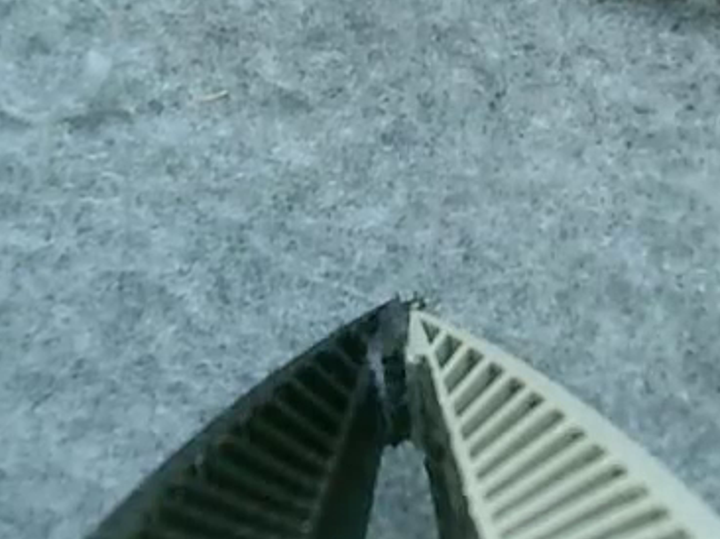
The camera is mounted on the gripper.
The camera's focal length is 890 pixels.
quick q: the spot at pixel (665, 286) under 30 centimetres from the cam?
Yes.
